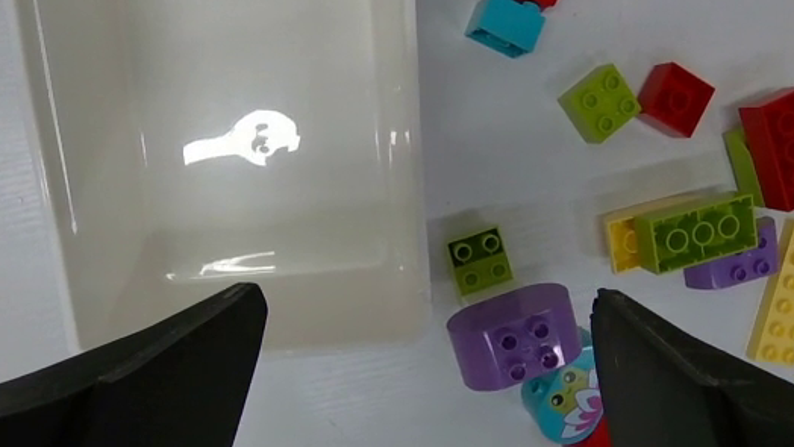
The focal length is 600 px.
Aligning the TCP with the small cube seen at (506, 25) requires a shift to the right.
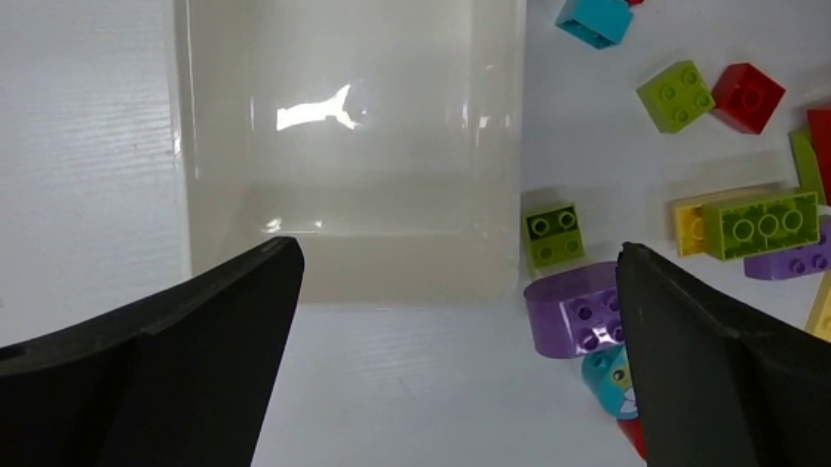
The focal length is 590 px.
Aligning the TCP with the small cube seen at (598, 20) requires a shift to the right.
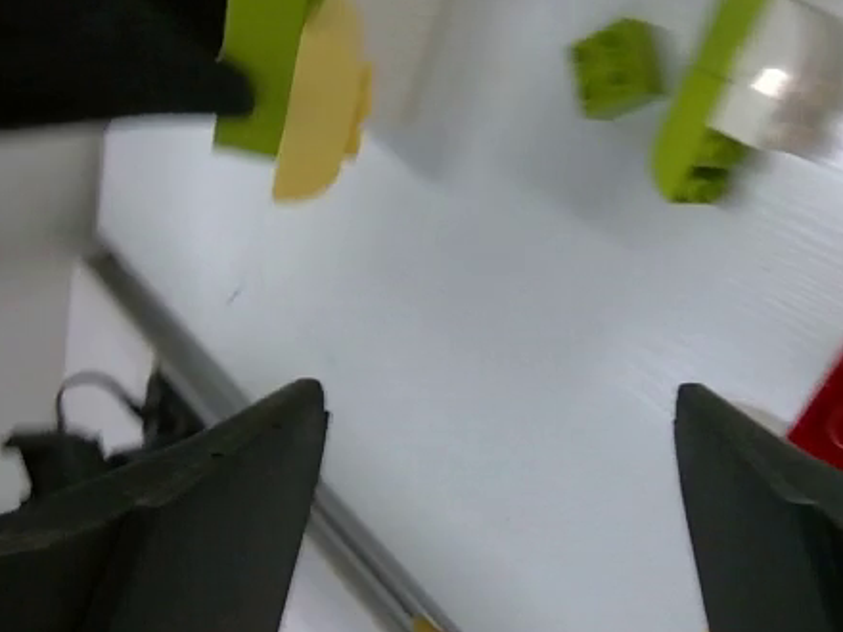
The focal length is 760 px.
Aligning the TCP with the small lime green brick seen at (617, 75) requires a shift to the right.
